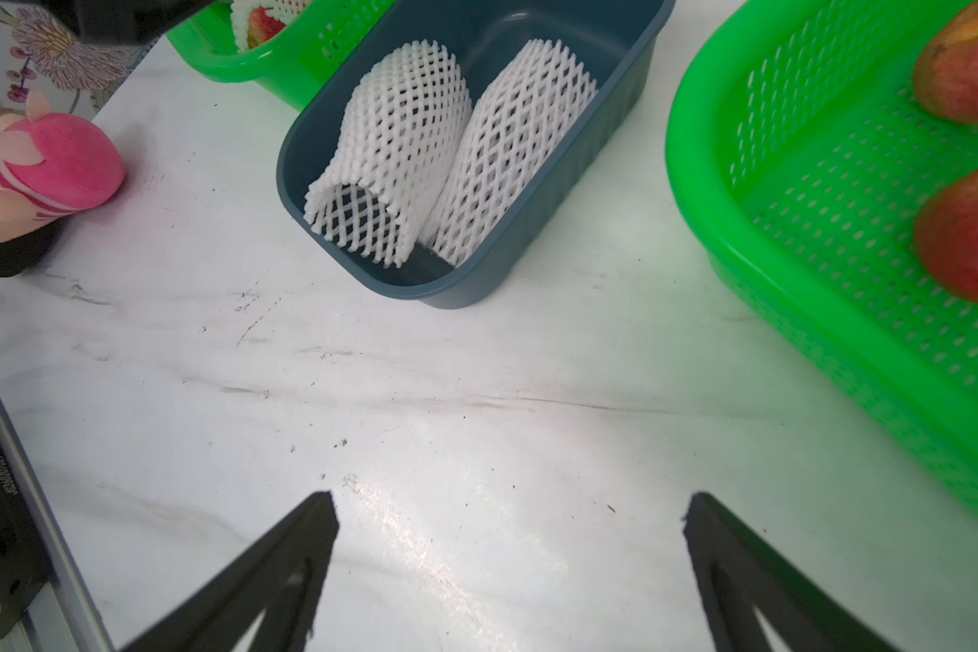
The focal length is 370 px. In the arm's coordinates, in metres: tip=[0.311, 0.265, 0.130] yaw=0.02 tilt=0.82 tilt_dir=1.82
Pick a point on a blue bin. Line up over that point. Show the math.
Blue bin: at (606, 30)
Spot straight below the gripper: (560, 482)
Gap right in the picture ≈ 0.045 m
Gap up in the picture ≈ 0.282 m
Picture right, in the arm's axes = (cos(yaw), sin(yaw)) = (cos(0.02), sin(0.02)) = (1.000, 0.020)
Picture up, in the arm's axes = (-sin(yaw), cos(yaw)) = (-0.020, 1.000)
Move = gap right * picture right + gap up * picture up = 0.045 * (1.000, 0.020) + 0.282 * (-0.020, 1.000) = (0.039, 0.283) m
Target = tip + move = (0.311, 0.265) + (0.039, 0.283) = (0.350, 0.548) m
Distance to move = sqrt(0.039^2 + 0.283^2) = 0.286 m
Lined up before the move (within 0.02 m)? 0.286 >= 0.02, so no
